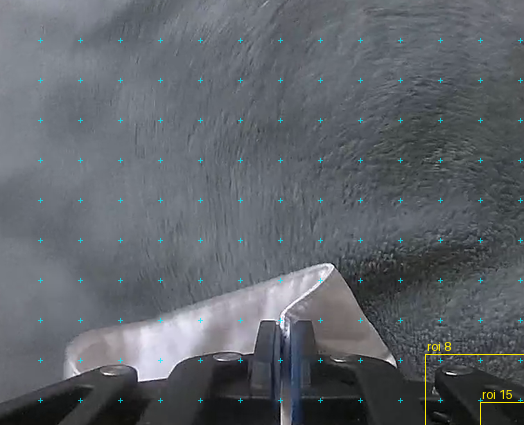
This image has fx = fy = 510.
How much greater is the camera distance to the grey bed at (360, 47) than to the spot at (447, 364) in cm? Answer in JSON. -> {"result_cm": 4.5}
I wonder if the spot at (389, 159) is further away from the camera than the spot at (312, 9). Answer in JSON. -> {"result": false}
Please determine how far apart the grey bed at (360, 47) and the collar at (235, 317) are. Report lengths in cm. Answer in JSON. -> {"result_cm": 11.5}
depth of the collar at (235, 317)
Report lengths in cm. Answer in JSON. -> {"result_cm": 18.4}
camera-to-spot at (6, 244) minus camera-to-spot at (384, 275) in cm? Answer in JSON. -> {"result_cm": 10.1}
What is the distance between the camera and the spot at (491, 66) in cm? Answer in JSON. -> {"result_cm": 17.0}
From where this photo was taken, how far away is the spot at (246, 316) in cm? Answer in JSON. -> {"result_cm": 18.2}
